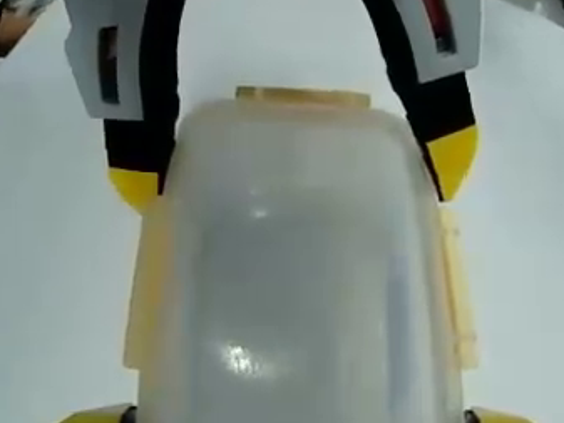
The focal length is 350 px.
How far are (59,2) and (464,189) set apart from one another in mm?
558

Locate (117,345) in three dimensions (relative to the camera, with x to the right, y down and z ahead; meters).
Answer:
(-0.088, 0.068, 0.164)

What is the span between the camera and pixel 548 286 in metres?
0.192

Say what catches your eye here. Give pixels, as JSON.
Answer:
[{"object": "container", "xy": [295, 336]}]

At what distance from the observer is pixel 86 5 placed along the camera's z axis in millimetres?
76

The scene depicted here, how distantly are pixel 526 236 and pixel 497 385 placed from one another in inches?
4.31

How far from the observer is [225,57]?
28.1cm

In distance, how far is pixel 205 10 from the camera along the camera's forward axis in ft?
1.072

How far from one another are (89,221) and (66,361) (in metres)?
0.086

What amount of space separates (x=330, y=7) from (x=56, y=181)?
0.314 meters

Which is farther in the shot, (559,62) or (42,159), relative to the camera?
(559,62)

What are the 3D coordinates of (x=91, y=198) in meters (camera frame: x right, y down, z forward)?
(-0.123, -0.012, 0.207)

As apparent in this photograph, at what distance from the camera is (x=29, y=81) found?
278 millimetres

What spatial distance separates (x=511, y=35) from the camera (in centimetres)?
37.2

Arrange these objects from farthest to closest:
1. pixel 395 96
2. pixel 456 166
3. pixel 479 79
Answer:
pixel 479 79 > pixel 395 96 > pixel 456 166

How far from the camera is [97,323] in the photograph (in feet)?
0.555

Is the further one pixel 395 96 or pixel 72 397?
pixel 395 96

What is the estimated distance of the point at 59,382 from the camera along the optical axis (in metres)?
0.151
